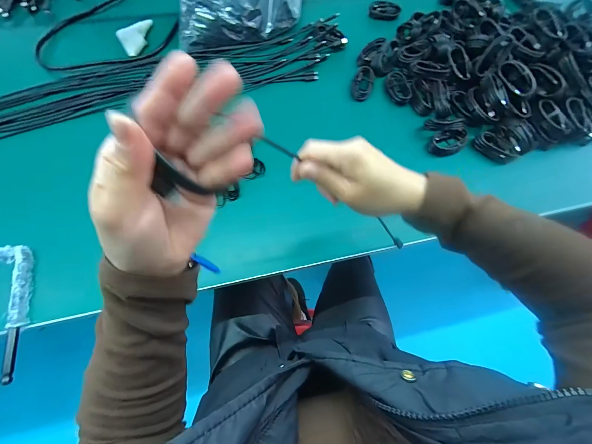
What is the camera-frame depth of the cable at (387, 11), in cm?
60.9
